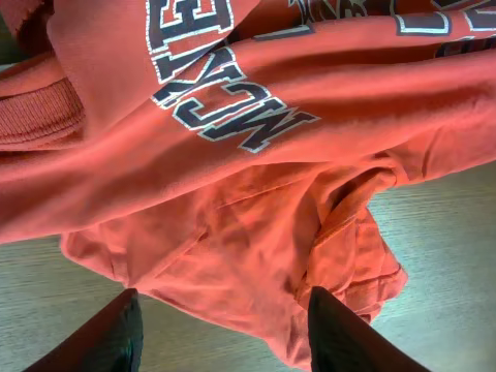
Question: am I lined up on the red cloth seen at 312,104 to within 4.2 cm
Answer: No

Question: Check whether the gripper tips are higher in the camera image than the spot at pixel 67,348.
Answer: Yes

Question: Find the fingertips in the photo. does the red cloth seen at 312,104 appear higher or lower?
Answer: Higher

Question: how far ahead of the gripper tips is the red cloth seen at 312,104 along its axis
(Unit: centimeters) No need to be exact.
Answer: 11 cm

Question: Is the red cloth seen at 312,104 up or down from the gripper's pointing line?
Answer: Up

